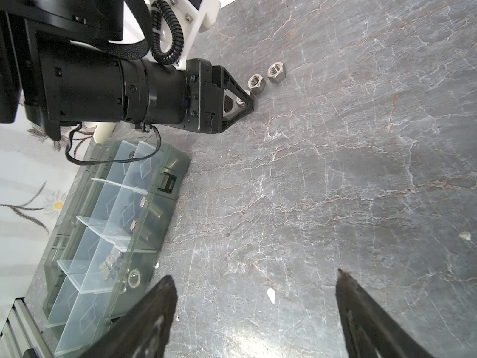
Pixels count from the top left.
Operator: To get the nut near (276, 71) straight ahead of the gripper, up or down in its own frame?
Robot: Up.
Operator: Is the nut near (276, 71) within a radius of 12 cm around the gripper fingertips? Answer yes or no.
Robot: No.
